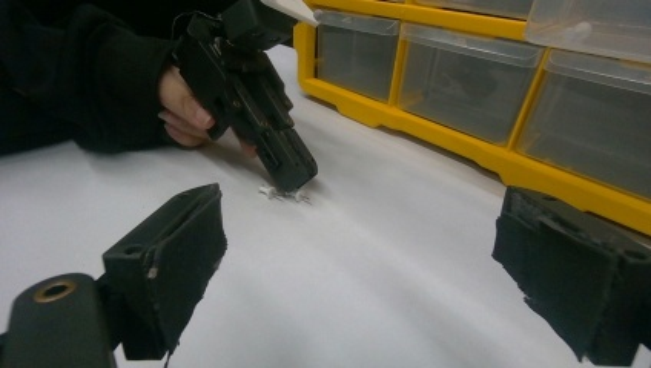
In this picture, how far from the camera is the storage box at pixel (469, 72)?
Roughly 27.8 centimetres from the viewpoint.
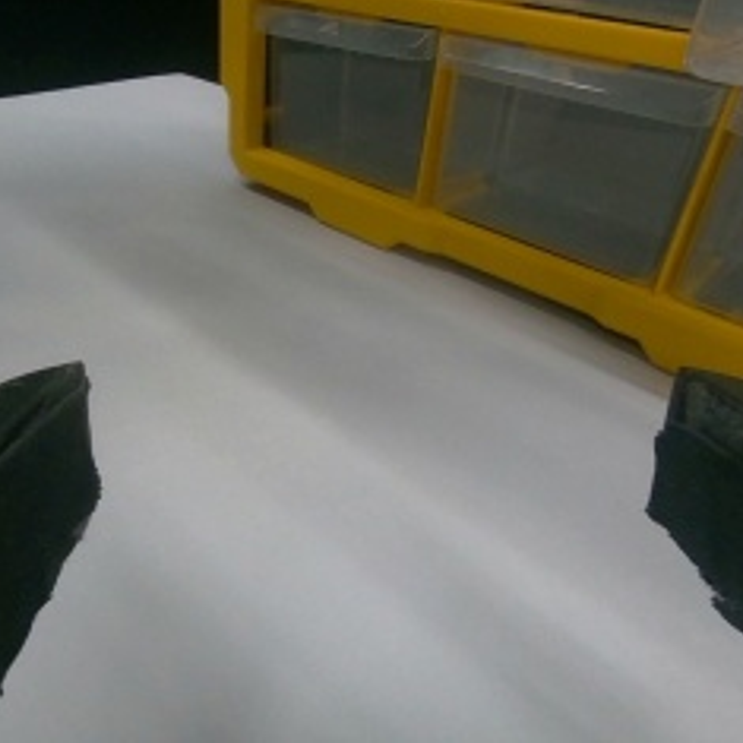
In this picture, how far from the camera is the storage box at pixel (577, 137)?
Roughly 28.3 centimetres from the viewpoint.
